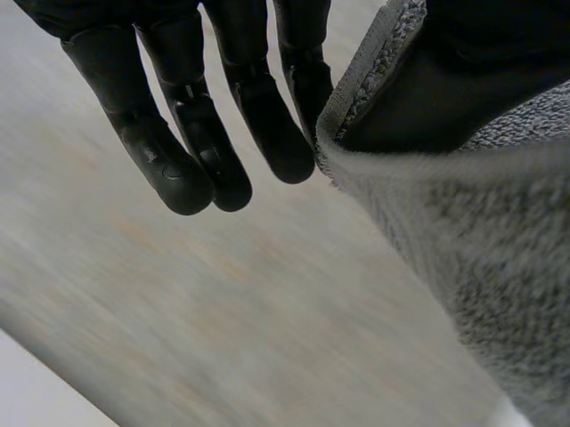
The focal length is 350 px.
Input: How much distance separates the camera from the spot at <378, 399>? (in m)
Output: 0.484 m
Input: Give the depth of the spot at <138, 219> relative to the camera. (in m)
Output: 0.541 m
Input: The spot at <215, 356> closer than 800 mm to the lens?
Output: yes
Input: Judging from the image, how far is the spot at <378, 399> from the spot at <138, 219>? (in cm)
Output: 44.2 cm
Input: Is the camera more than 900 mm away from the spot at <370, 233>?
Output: no
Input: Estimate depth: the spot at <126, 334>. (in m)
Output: 0.513 m
